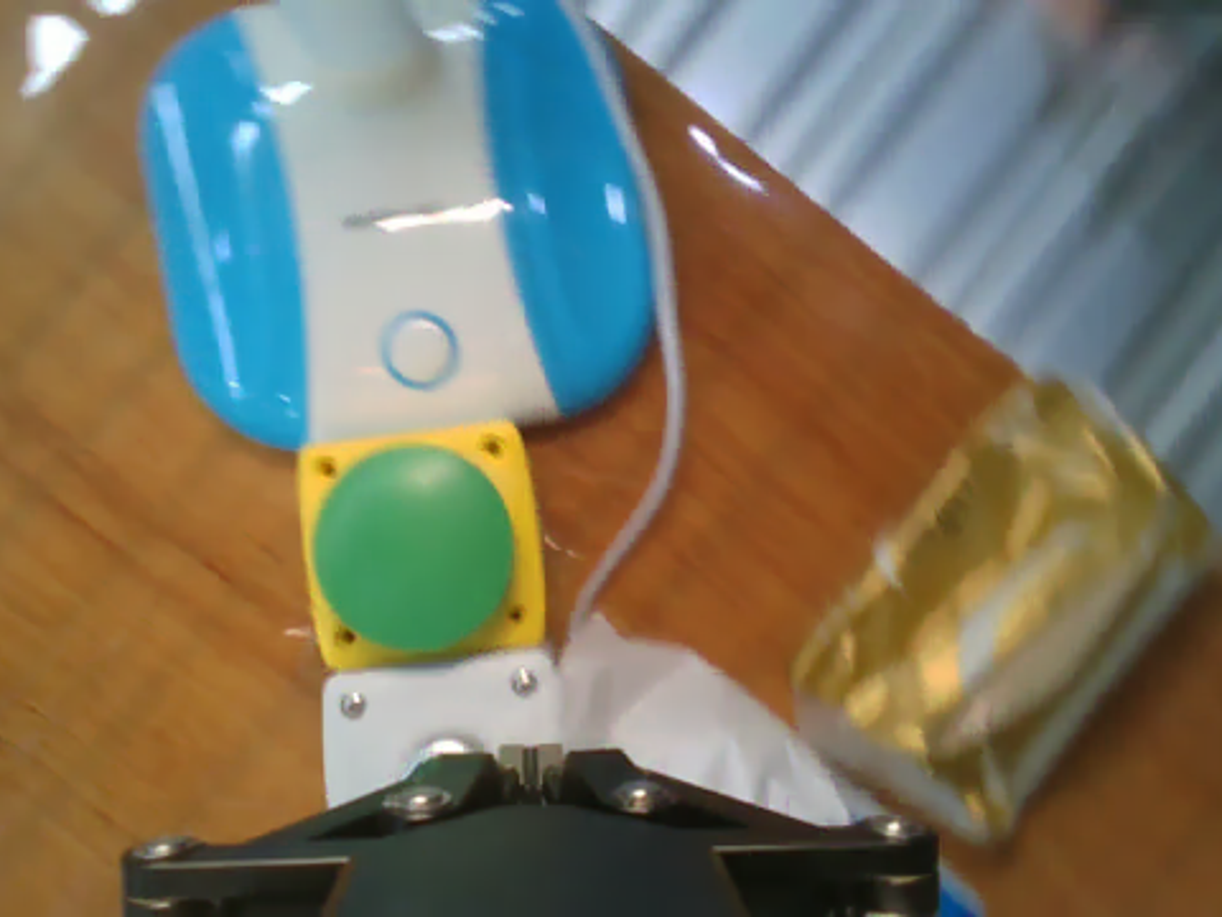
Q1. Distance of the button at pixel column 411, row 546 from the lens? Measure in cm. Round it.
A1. 34 cm

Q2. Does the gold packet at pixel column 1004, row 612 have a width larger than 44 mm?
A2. Yes

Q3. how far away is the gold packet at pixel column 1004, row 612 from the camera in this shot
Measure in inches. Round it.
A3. 15 in

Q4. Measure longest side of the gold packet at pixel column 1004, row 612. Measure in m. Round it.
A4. 0.15 m

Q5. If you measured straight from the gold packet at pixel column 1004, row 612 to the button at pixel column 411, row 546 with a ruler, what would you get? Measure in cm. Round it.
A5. 20 cm

